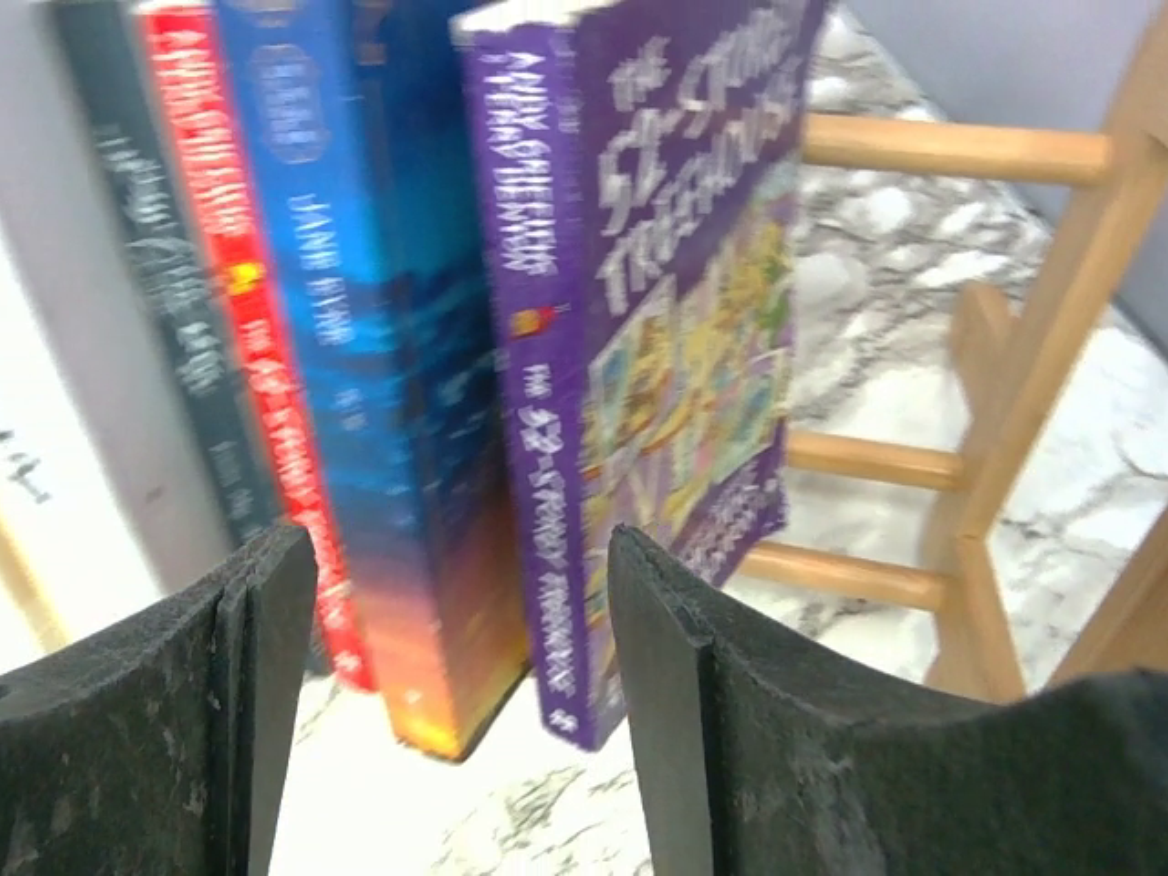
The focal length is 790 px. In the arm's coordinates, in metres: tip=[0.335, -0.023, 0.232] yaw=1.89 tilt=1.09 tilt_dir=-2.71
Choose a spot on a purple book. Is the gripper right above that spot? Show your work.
Purple book: pixel (634, 95)
Spot straight below the gripper: (516, 560)
Offset right in the picture ≈ 0.036 m
Offset up in the picture ≈ 0.081 m
Picture right, in the arm's axes = (cos(yaw), sin(yaw)) = (cos(1.89), sin(1.89)) = (-0.314, 0.949)
Picture up, in the arm's axes = (-sin(yaw), cos(yaw)) = (-0.949, -0.314)
Move = offset right × picture right + offset up × picture up = 0.036 × (-0.314, 0.949) + 0.081 × (-0.949, -0.314) = (-0.088, 0.009) m
New position = tip + move = (0.335, -0.023) + (-0.088, 0.009) = (0.247, -0.014) m
Distance to move = √((-0.088)² + 0.009²) = 0.088 m
Lined up (within 0.02 m)? 0.088 ≥ 0.02, so no
